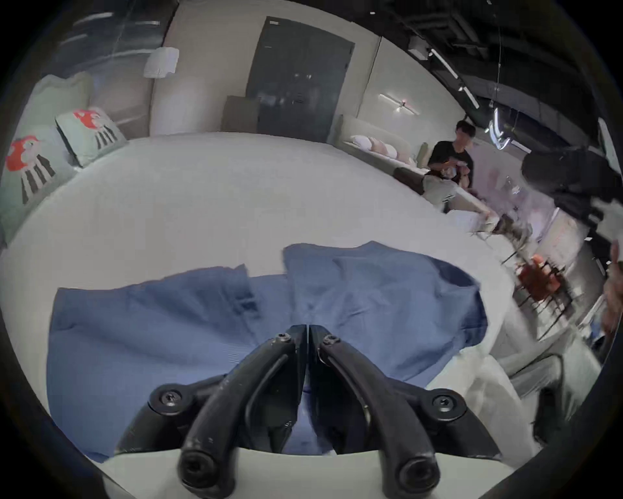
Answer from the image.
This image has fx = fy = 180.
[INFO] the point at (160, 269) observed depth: 142mm
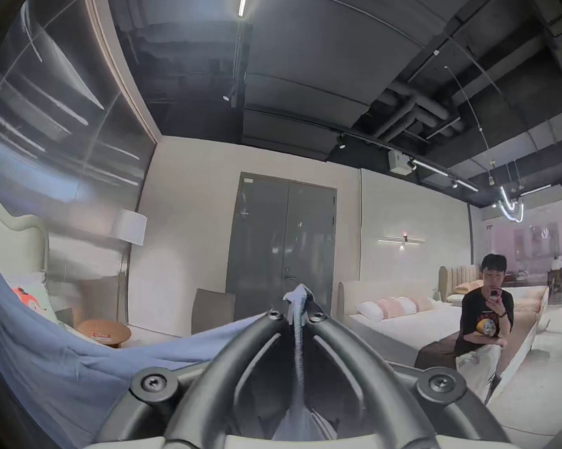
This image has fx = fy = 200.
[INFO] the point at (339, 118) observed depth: 2020mm
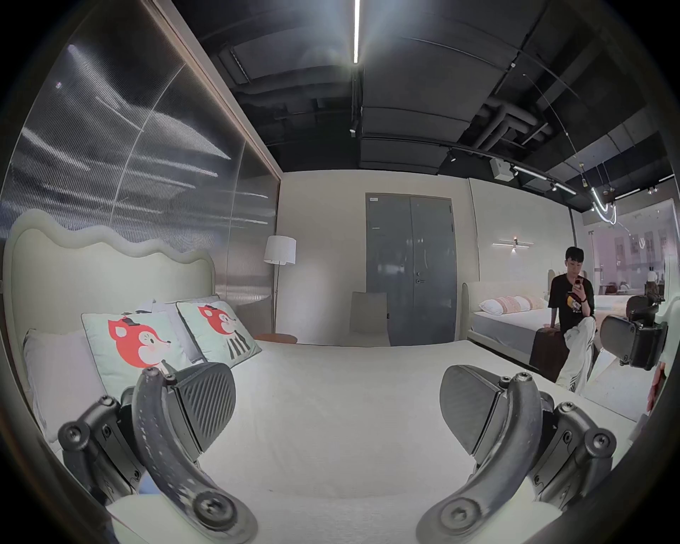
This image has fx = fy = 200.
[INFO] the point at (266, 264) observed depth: 2647mm
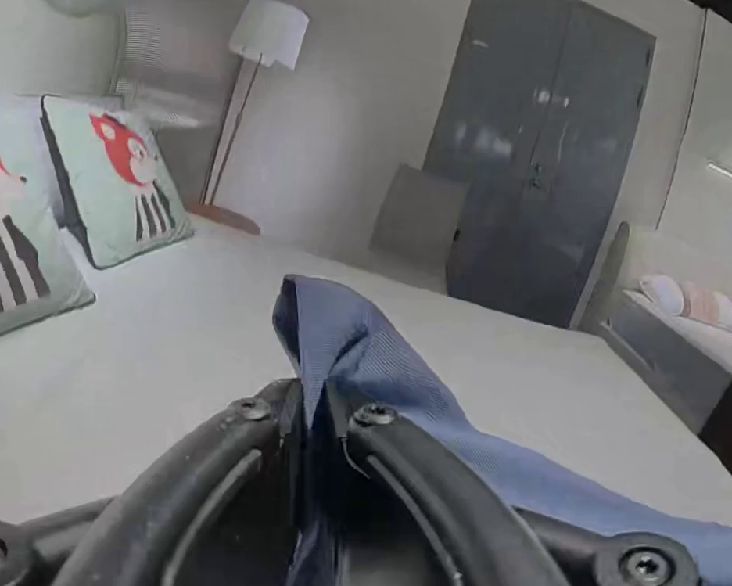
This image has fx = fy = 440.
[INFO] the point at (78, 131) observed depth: 799mm
